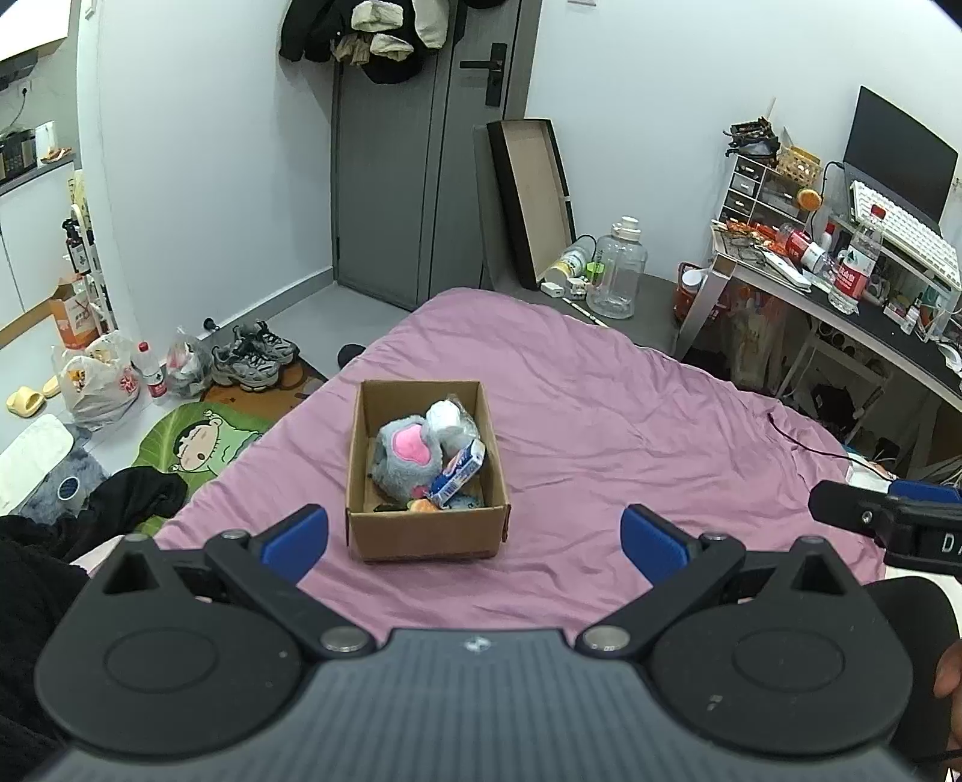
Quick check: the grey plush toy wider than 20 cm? nope
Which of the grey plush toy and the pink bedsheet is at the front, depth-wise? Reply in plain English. The nearer one is the grey plush toy.
